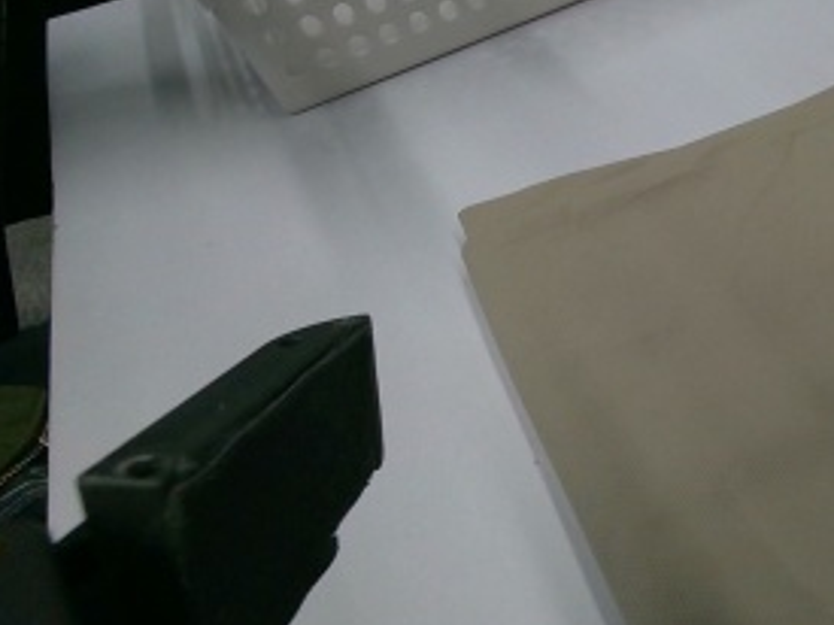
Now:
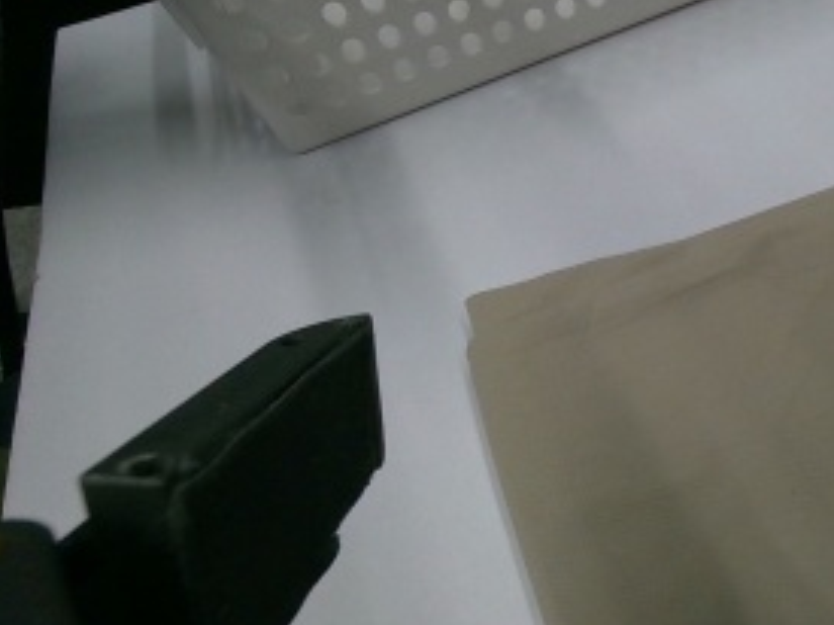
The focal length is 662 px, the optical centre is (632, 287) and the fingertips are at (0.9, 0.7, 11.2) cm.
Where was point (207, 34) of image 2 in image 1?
out of view
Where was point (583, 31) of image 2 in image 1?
[548, 0]
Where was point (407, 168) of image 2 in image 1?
[395, 120]
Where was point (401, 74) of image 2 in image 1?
[386, 37]
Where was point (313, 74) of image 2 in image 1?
[308, 36]
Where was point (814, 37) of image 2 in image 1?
out of view
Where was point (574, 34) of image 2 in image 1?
[540, 3]
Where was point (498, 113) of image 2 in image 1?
[475, 72]
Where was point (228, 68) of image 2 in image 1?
[230, 30]
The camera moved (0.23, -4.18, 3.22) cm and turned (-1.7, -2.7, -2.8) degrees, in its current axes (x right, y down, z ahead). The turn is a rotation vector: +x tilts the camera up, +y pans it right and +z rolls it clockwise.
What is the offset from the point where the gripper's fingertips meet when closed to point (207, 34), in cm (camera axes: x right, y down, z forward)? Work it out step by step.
Same point in image 1: out of view, so can't triangulate
Estimated depth ≈ 23.2 cm
Right of the camera ≈ -15.1 cm
Down from the camera ≈ -9.0 cm
From the fingertips = (right, down, depth) - fingertips = (-15.1, -9.0, 23.2) - (0.9, 0.7, 11.2) = (-16.0, -9.7, 12.0) cm
Would closing now pinch that exact spot? no
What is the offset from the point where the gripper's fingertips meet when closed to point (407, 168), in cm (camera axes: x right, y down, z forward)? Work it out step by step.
Same point in image 1: (395, 120)
Lens distortion: small
Corrected for the turn = (395, 120) rotated by (1.7, 2.7, 2.8) degrees = (437, 91)
Parallax in y = 91 - 168 = -77 px
Pixels from centre = 91 - 287 = -196 px
Depth = (focal length × move down - pixels from centre × move ahead) / parallax = (662 × (-4.18) - (-196) × 3.22) / (-77) = (-2767.16 - (-631.12)) / (-77) = -2136.04 / (-77) = 27.7 cm
Right of the camera = (x - centre x) × depth / focal length = (407 - 632) × 27.7 / 662 = -9.4 cm
Down from the camera = (y - centre y) × depth / focal length = (168 - 287) × 27.7 / 662 = -5.0 cm
From the fingertips = (right, down, depth) - fingertips = (-9.4, -5.0, 27.7) - (0.9, 0.7, 11.2) = (-10.3, -5.7, 16.5) cm
Would closing now pinch that exact spot? no
